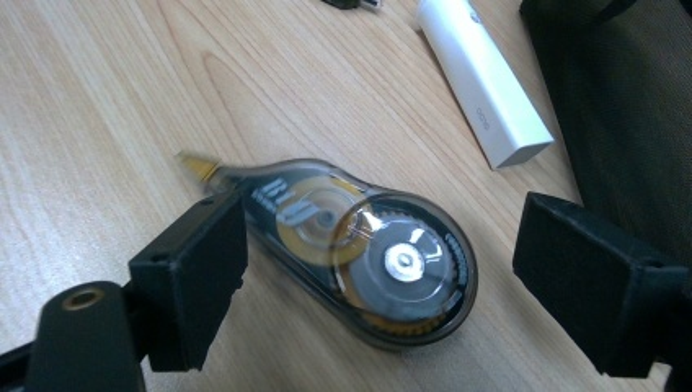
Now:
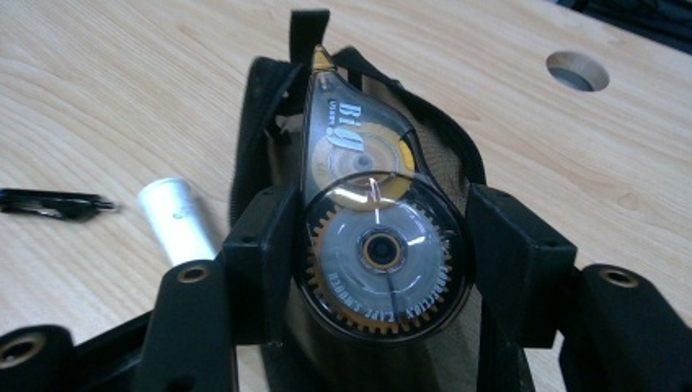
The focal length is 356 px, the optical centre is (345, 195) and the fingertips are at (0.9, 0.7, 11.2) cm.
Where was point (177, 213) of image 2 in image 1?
[473, 16]
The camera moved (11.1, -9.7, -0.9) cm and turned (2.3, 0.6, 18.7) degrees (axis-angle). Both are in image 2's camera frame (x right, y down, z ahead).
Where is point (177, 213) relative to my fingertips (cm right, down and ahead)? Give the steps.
In image 1: (473, 16)
Lens distortion: small
Corrected for the turn = (473, 16) rotated by (-2.3, -0.6, -18.7) degrees = (406, 4)
Shift in x = 406 − 177 = 229 px
Pixels from centre = 406 − 345 = 61 px
Depth = (focal length × move right − pixels from centre × move ahead) / shift = (356 × 11.1 − 61 × (-0.9)) / 229 = (3951.6 − (-54.9)) / 229 = 4006.5 / 229 = 17.5 cm
Right of the camera = (x − centre x) × depth / focal length = (177 − 345) × 17.5 / 356 = -8.3 cm
Down from the camera = (y − centre y) × depth / focal length = (213 − 195) × 17.5 / 356 = 0.9 cm
From the fingertips = (right, down, depth) − fingertips = (-8.3, 0.9, 17.5) − (0.9, 0.7, 11.2) = (-9.2, 0.2, 6.3) cm
Would the fingertips close on that exact spot? no
